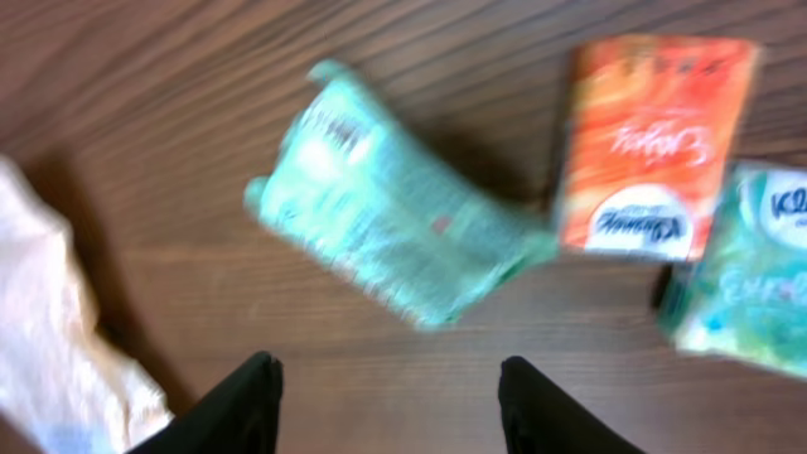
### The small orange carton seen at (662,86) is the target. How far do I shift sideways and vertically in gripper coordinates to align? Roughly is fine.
You'd move 3 in right and 2 in up.

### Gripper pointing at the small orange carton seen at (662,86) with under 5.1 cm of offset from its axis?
no

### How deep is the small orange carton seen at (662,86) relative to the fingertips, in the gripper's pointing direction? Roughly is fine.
About 3 in along the axis.

